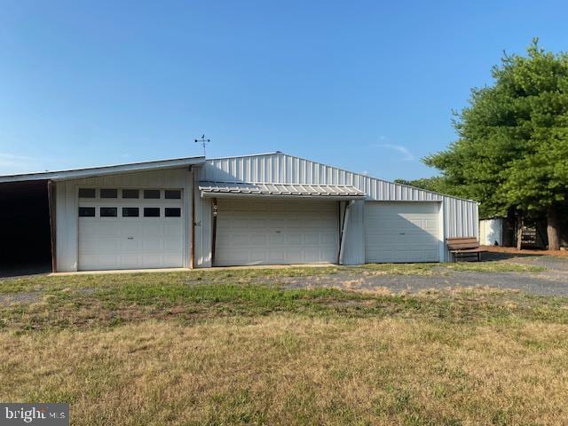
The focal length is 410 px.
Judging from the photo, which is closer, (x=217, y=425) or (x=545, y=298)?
(x=217, y=425)

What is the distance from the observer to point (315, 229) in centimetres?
1402

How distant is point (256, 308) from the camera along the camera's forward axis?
6.28 m

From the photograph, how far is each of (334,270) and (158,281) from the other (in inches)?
195

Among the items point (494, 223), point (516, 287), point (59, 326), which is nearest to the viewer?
point (59, 326)

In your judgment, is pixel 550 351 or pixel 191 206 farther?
pixel 191 206

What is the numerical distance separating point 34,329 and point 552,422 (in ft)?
17.5

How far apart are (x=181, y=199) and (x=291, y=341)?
893cm

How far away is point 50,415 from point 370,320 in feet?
12.4

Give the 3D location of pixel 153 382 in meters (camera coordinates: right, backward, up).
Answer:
(-1.06, -3.36, -1.38)

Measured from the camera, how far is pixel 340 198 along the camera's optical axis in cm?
1305

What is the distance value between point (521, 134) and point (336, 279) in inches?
512

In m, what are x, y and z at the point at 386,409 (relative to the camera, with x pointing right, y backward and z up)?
(0.73, -2.95, -1.40)

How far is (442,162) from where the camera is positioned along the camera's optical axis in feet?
70.0

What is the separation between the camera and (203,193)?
11.8 meters

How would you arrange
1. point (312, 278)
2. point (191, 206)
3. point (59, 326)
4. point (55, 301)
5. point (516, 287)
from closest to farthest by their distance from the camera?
point (59, 326) → point (55, 301) → point (516, 287) → point (312, 278) → point (191, 206)

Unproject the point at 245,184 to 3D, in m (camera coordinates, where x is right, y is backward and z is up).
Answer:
(-1.23, -13.20, 0.92)

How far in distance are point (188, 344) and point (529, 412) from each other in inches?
123

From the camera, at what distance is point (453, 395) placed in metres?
3.18

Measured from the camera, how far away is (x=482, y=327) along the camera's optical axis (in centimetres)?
516

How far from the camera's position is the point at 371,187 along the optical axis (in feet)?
47.7

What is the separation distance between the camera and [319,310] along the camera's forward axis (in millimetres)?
6164
